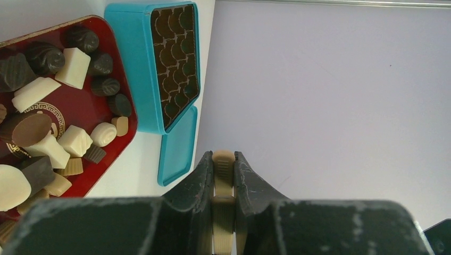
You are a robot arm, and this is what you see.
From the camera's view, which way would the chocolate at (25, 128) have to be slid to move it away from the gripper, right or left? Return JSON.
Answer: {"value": "left"}
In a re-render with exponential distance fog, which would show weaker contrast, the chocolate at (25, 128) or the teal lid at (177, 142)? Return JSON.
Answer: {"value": "the teal lid"}
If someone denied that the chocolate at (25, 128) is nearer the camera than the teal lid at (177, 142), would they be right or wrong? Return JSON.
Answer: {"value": "wrong"}
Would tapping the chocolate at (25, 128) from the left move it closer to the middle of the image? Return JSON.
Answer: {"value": "yes"}
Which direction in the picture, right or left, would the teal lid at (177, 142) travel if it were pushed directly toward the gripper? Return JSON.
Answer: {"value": "right"}
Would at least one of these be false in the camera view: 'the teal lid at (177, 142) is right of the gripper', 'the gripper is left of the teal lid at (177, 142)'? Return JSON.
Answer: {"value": "yes"}
